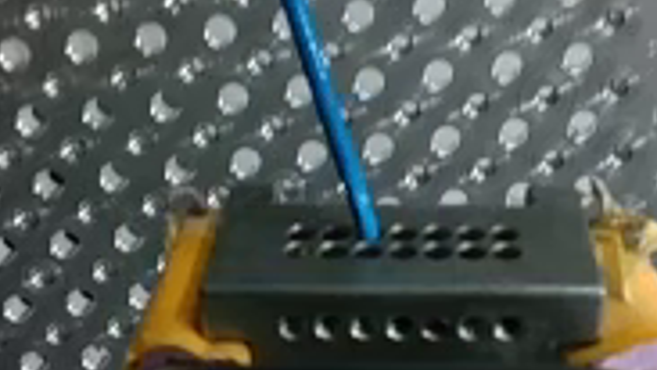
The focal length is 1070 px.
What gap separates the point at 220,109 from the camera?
1.040 feet

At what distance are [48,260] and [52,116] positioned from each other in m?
0.047

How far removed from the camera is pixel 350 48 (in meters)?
0.306

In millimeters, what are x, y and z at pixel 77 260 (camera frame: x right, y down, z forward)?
(-78, 23, 340)

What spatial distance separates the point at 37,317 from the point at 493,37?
0.169 m

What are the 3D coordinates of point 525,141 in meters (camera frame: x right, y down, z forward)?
(0.058, -0.013, 0.311)

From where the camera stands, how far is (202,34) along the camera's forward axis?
0.310m

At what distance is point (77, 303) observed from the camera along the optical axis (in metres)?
0.347

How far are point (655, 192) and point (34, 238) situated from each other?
18.9cm

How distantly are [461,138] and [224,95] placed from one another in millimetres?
70

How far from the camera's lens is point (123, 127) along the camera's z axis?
322 mm

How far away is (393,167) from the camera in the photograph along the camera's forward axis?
31.8cm

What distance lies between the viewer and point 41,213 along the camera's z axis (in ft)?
1.101

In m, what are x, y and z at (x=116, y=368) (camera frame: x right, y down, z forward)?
(-0.068, 0.059, 0.354)

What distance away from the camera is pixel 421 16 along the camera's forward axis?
0.301 metres

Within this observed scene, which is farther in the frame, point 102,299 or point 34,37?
point 102,299

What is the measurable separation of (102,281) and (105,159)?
0.135ft

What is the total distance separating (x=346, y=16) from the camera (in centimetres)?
30.4

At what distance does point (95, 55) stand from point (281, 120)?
0.185 feet
